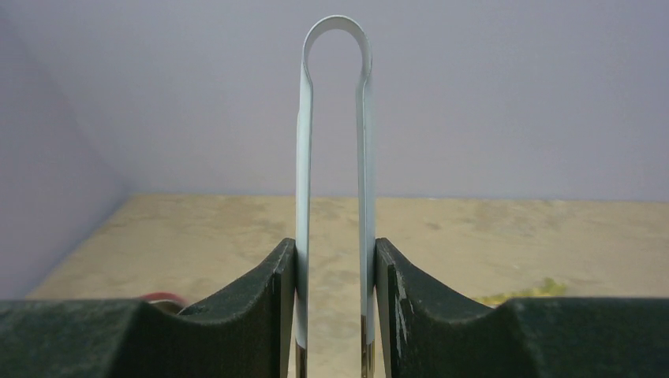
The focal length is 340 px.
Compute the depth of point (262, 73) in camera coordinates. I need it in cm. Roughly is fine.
Around 54 centimeters
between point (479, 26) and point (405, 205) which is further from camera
Point (405, 205)
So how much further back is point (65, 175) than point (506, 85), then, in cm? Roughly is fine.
Around 23 centimeters
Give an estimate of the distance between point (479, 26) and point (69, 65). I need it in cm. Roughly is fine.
Around 71 centimeters
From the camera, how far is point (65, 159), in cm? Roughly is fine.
Around 70 centimeters
